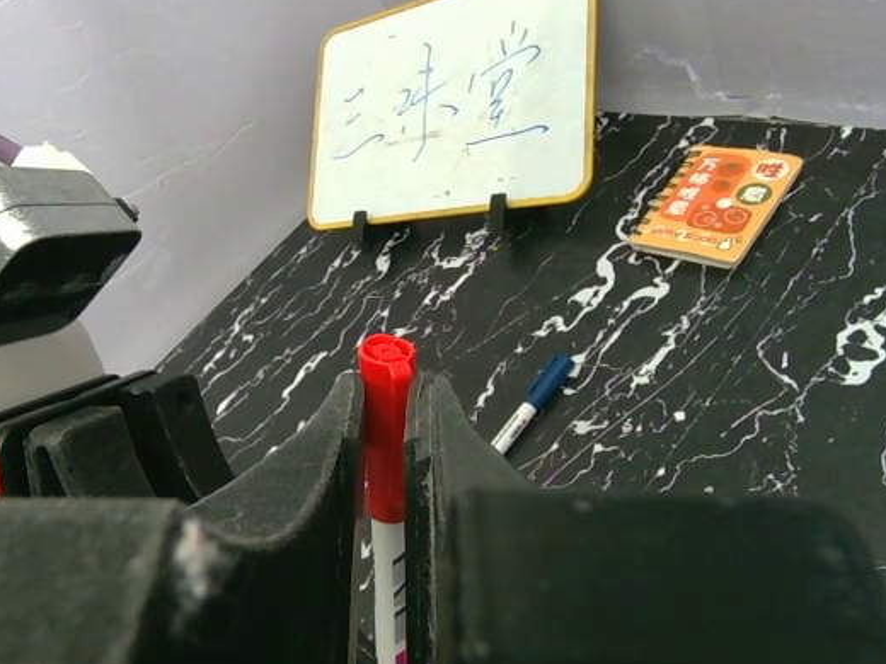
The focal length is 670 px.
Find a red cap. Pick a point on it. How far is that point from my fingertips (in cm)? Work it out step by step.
Where the fingertips would meet: pixel (394, 388), depth ≈ 14.9 cm
Red cap: pixel (385, 358), depth ≈ 14.2 cm
Ahead = object depth − fingertip depth = 14.2 − 14.9 = -0.7 cm
Right of the fingertips ≈ -0.1 cm
Down from the fingertips ≈ -0.7 cm
Straight-line distance = √(ahead² + right² + down²) = √((-0.7)² + (-0.1)² + (-0.7)²) = 1.0 cm
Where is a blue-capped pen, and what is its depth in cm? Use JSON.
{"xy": [552, 378], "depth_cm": 42.3}
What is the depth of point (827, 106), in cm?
48.3
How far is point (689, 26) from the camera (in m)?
0.522
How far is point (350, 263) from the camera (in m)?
0.649
